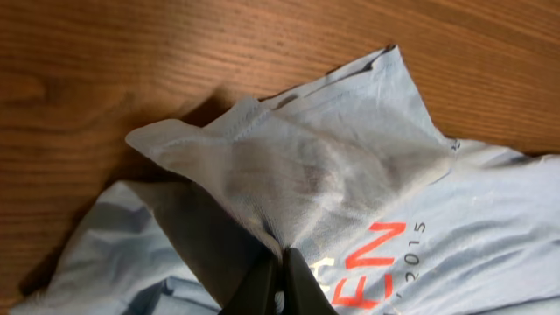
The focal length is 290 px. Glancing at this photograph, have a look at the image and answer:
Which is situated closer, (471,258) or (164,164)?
(164,164)

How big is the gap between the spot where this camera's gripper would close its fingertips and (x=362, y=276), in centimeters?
18.4

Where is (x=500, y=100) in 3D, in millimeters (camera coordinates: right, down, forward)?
(196, -52, 250)

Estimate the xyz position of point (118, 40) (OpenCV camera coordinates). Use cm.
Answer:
(-8.2, -5.9, 14.2)

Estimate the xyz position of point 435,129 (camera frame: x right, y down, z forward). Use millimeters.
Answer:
(122, -23, 224)

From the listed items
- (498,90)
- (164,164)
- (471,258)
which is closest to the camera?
(164,164)

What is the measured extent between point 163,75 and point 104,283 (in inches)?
4.99

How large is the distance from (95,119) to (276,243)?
121mm

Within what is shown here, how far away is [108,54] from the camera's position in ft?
0.47

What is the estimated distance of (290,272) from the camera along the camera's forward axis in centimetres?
7.2

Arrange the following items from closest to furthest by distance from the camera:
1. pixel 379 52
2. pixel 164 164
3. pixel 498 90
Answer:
pixel 164 164
pixel 379 52
pixel 498 90

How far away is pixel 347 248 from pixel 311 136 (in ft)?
0.34

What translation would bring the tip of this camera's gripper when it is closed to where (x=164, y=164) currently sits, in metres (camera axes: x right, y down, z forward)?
(-0.062, -0.030, 0.059)

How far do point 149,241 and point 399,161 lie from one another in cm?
18.1

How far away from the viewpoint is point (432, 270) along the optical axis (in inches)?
11.03

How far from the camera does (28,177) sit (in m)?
0.14

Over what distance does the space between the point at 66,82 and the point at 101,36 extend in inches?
1.13

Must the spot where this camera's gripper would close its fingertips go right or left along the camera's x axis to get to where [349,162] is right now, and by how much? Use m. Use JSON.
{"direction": "right", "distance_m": 0.049}

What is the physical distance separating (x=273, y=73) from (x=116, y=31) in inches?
3.34

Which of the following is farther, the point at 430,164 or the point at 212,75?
the point at 430,164

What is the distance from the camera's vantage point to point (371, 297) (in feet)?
0.85

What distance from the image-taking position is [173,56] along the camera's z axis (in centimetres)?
15.3

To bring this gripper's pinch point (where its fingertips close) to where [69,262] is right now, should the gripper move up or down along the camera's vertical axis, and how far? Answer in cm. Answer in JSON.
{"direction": "down", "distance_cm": 2.5}

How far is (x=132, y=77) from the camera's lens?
0.15 m

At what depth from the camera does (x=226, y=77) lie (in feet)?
0.54

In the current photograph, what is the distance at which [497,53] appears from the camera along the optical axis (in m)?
0.23

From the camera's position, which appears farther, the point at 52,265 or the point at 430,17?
the point at 430,17
